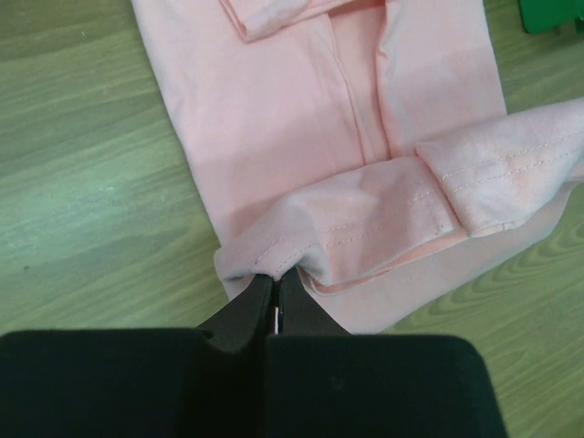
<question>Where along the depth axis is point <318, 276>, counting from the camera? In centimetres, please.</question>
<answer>14.3</answer>
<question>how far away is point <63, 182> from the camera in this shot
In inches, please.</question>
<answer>8.1</answer>
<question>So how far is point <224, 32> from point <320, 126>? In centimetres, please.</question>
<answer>7.9</answer>
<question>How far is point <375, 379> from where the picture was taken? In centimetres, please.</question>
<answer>3.1</answer>
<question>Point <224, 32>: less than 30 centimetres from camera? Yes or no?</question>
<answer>Yes.</answer>
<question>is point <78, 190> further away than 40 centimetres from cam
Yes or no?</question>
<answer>No.</answer>
